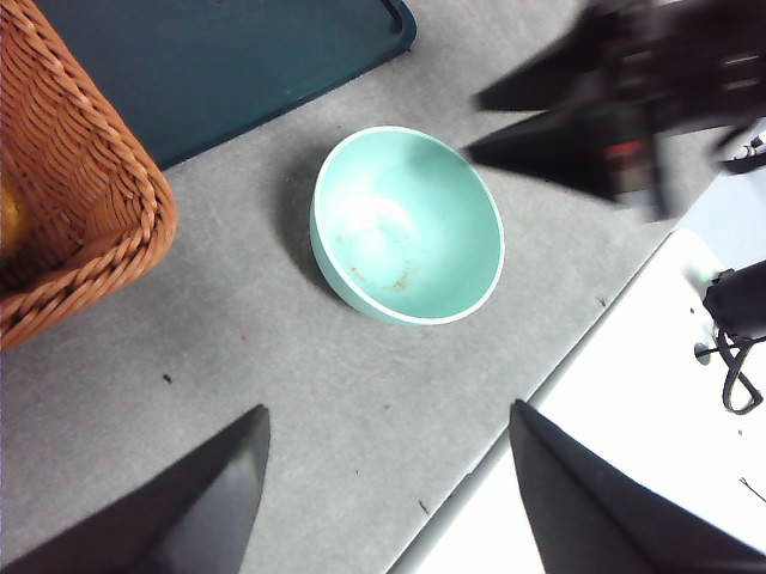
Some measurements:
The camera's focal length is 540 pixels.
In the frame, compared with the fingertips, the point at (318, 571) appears lower.
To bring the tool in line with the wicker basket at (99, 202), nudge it left.
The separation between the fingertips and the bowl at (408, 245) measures 25 centimetres.
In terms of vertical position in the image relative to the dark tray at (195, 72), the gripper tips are further down.
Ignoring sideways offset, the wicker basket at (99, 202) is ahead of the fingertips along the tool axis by 15 centimetres.
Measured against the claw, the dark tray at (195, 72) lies left.
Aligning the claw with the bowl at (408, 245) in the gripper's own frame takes 1 centimetre to the right and 3 centimetres down.
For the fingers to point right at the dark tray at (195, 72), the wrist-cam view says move up.
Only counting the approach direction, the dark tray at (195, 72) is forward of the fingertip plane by 25 centimetres.
